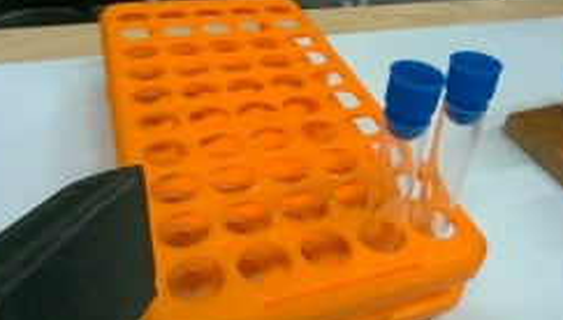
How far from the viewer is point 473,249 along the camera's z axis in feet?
0.59

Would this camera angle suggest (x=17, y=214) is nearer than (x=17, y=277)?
No

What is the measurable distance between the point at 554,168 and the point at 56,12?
1.87 meters

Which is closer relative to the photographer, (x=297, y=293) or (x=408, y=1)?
(x=297, y=293)

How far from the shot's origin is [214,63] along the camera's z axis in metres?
0.28

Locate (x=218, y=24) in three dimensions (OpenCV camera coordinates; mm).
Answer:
(-37, -83, 316)

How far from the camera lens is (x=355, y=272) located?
0.554 ft

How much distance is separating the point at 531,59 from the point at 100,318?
1.423 ft

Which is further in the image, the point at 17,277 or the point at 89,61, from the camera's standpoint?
the point at 89,61

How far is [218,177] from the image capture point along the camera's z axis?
0.21 metres

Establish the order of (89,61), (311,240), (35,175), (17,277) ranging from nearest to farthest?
(17,277) < (311,240) < (35,175) < (89,61)

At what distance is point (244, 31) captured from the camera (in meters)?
0.31

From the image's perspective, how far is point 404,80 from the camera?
0.451ft

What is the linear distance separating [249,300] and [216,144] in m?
0.09

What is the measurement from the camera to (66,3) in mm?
1615

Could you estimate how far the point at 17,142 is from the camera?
292 mm

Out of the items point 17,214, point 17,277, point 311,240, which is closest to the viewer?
point 17,277

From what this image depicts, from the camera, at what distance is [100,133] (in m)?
0.30

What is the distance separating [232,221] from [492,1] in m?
0.51

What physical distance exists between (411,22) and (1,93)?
0.37 metres

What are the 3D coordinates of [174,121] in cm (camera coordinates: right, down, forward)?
(-4.8, -1.7, 23.7)

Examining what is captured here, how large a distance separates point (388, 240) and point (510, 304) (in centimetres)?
8.7

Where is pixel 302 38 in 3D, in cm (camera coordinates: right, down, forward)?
(1.4, -7.5, 31.1)
